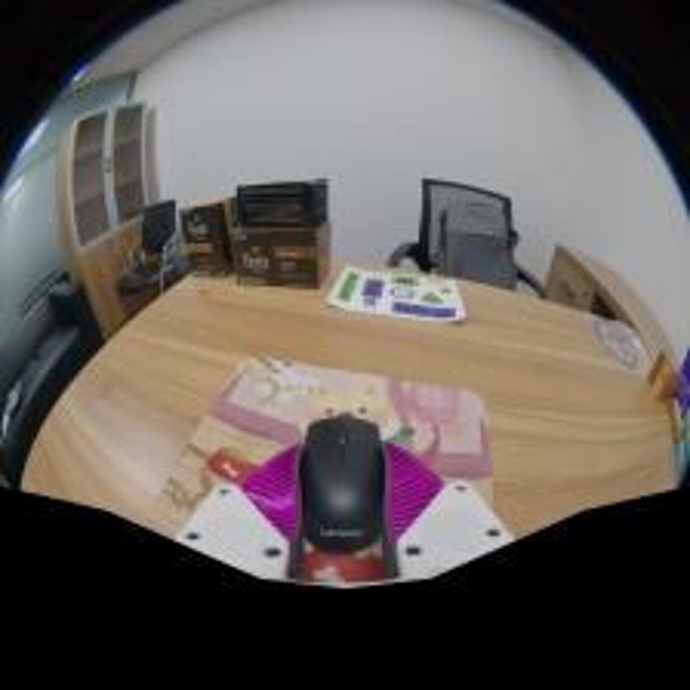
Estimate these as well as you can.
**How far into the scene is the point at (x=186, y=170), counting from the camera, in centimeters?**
It's about 143.1 centimeters away.

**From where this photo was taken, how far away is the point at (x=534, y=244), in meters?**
That's 1.244 meters.

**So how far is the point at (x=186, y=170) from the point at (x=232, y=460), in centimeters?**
I get 217.2 centimeters.

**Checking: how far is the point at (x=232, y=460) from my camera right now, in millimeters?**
It's 195 millimeters away.

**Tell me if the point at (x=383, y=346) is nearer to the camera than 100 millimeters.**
no

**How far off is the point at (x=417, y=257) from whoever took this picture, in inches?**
The depth is 43.0 inches.

